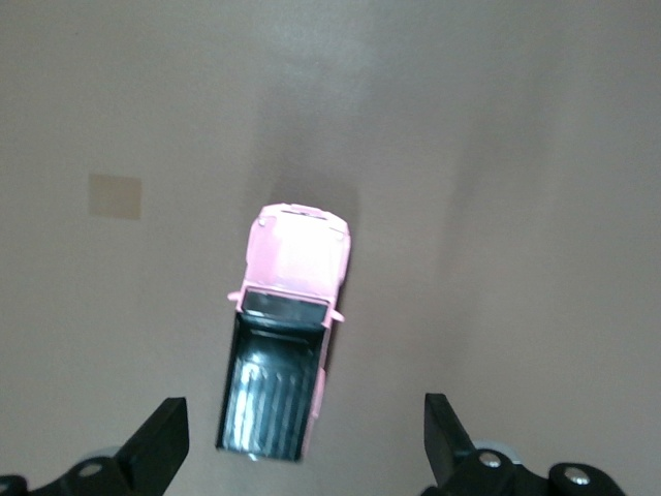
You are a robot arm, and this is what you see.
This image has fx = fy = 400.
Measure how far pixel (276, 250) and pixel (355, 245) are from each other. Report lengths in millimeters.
about 50 mm
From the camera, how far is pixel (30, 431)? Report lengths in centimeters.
about 24.4 cm
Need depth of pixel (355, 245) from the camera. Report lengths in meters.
about 0.227 m
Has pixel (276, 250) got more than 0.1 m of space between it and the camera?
yes
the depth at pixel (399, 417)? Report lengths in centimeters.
about 24.1 cm
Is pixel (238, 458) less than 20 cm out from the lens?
no
